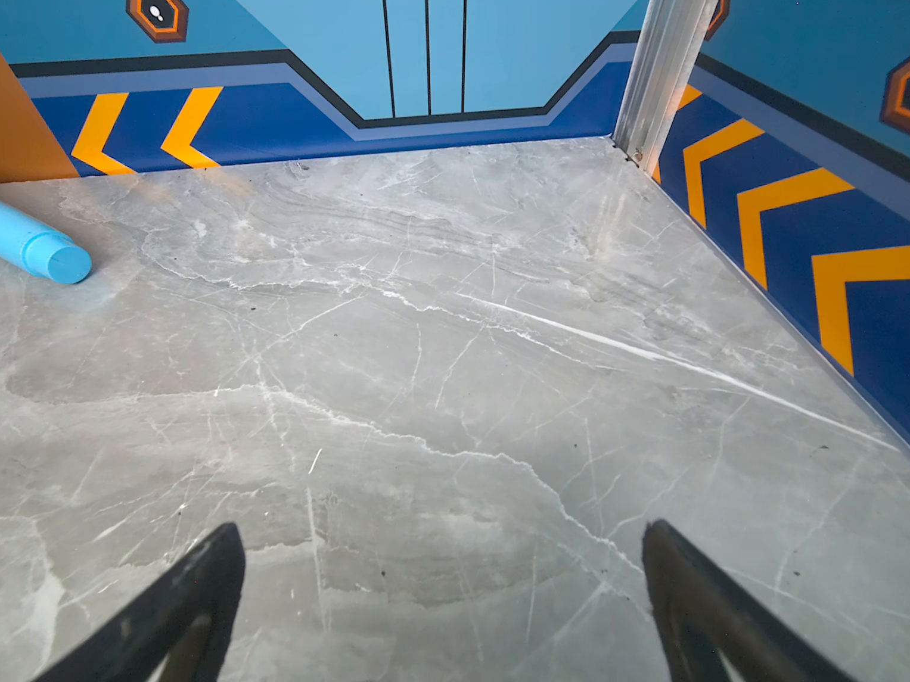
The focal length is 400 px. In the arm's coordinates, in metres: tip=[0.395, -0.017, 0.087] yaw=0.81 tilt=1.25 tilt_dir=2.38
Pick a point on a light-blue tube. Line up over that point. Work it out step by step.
Light-blue tube: at (9, 233)
Where the gripper would land: (440, 615)
Offset right in the picture ≈ -0.279 m
Offset up in the picture ≈ 0.190 m
Picture right, in the arm's axes = (cos(yaw), sin(yaw)) = (cos(0.81), sin(0.81)) = (0.689, 0.724)
Picture up, in the arm's axes = (-sin(yaw), cos(yaw)) = (-0.724, 0.689)
Move = offset right × picture right + offset up × picture up = -0.279 × (0.689, 0.724) + 0.190 × (-0.724, 0.689) = (-0.330, -0.071) m
Goal = tip + move = (0.395, -0.017) + (-0.330, -0.071) = (0.065, -0.088) m
Length of the move = √((-0.330)² + (-0.071)²) = 0.338 m
Already lined up (within 0.02 m)? 0.338 ≥ 0.02, so no
